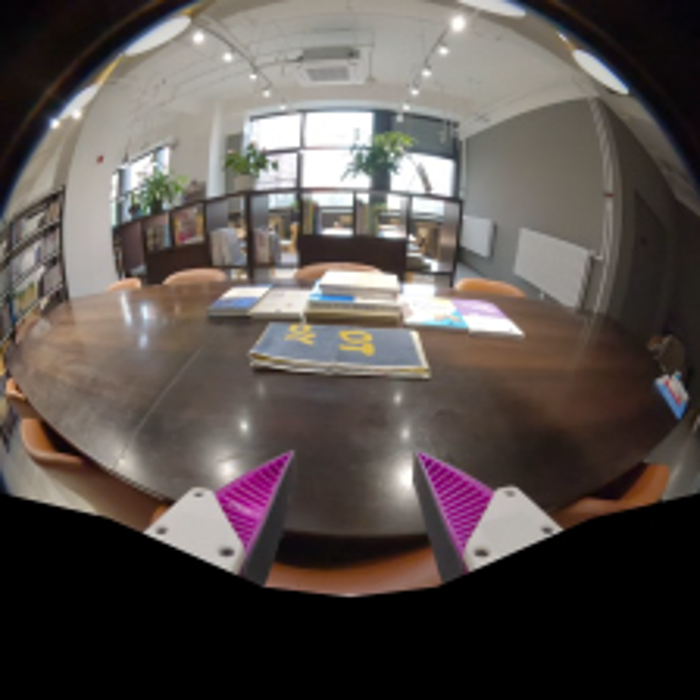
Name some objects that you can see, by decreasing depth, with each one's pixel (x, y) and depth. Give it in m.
1. white radiator: [476, 235]; 4.549 m
2. white radiator: [560, 270]; 2.246 m
3. green potted plant: [245, 167]; 1.682 m
4. green potted plant: [160, 189]; 1.566 m
5. green potted plant: [389, 148]; 1.416 m
6. brown chair: [192, 276]; 1.163 m
7. brown chair: [310, 273]; 1.138 m
8. brown chair: [479, 285]; 1.134 m
9. stacked book: [476, 317]; 0.775 m
10. stacked book: [335, 295]; 0.756 m
11. stacked book: [282, 345]; 0.578 m

